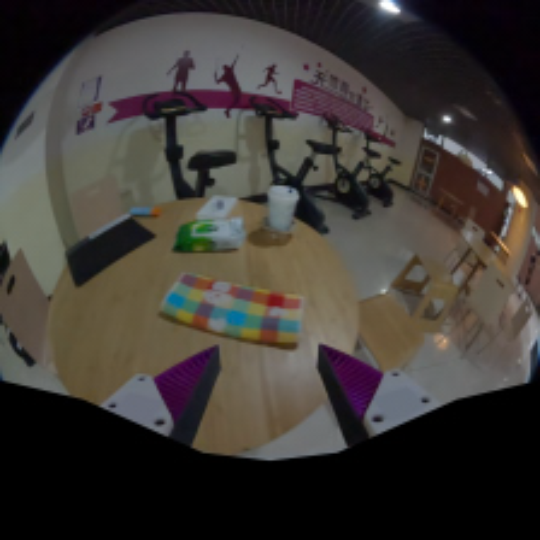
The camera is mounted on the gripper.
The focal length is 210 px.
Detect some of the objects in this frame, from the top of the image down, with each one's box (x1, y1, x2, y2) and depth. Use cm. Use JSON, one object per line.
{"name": "black exercise bike", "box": [142, 92, 236, 200], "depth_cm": 119.2}
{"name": "black exercise bike", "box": [251, 96, 340, 234], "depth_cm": 215.2}
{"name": "black exercise bike", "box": [316, 113, 371, 219], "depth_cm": 309.7}
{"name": "black exercise bike", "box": [359, 135, 400, 207], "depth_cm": 387.4}
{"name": "white cup", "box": [268, 186, 299, 231], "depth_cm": 57.9}
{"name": "green wet wipes pack", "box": [174, 217, 246, 253], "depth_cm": 57.0}
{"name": "wooden chair", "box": [391, 256, 451, 297], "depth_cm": 129.6}
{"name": "colorful checkered cloth", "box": [162, 272, 304, 345], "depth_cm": 41.8}
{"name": "wooden chair", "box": [412, 282, 458, 333], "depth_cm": 143.1}
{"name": "wooden chair", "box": [359, 294, 424, 371], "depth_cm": 85.5}

